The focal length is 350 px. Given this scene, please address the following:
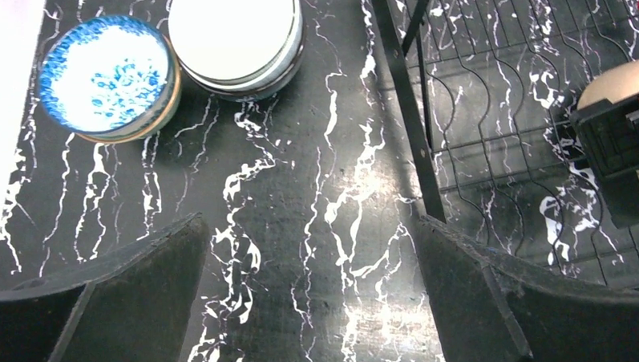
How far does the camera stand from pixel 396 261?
0.343 meters

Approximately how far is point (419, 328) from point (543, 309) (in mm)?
296

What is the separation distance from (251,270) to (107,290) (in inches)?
10.97

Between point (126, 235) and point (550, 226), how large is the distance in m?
0.430

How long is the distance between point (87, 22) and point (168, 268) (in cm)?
31.6

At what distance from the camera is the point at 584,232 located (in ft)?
1.115

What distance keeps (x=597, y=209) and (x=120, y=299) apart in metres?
0.416

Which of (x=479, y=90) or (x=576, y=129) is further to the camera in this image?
(x=479, y=90)

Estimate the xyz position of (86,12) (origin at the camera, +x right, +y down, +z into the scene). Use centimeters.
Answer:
(-27.1, -19.6, 39.6)

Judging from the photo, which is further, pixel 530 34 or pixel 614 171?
pixel 530 34

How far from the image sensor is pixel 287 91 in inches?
14.69

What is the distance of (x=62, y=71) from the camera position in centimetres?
31.2

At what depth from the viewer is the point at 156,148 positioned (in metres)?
0.369

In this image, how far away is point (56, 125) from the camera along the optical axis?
1.238 feet

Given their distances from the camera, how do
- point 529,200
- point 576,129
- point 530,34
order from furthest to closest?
point 530,34
point 529,200
point 576,129

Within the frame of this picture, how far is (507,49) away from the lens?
0.371m

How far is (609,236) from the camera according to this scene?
0.338m

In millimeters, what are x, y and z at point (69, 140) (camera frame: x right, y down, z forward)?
(-275, -45, 375)

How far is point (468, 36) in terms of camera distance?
14.77 inches

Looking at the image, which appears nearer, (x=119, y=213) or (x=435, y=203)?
(x=435, y=203)

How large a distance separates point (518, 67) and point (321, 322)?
1.096 feet

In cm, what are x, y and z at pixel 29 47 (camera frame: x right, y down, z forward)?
(-33.1, -15.2, 38.7)

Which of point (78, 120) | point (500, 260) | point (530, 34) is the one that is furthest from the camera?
point (530, 34)
